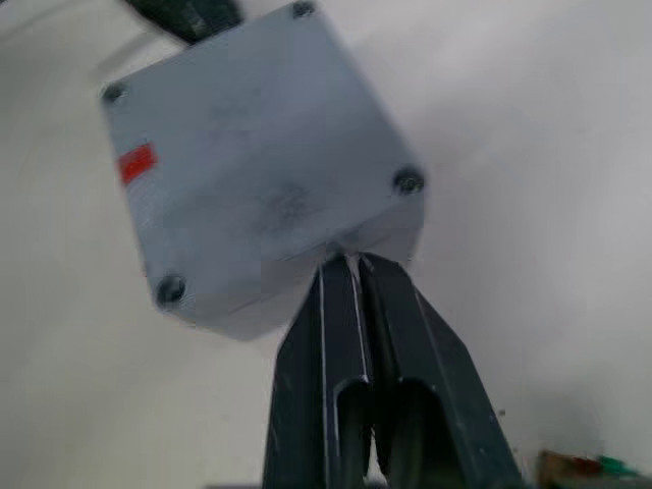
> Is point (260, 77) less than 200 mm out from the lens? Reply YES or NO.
YES.
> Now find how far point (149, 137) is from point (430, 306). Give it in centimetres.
About 8.4 cm.
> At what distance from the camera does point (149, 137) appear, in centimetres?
About 10.6 cm.
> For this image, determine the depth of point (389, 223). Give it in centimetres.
About 9.4 cm.
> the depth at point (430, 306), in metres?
About 0.078 m.
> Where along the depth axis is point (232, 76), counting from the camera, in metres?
About 0.109 m.
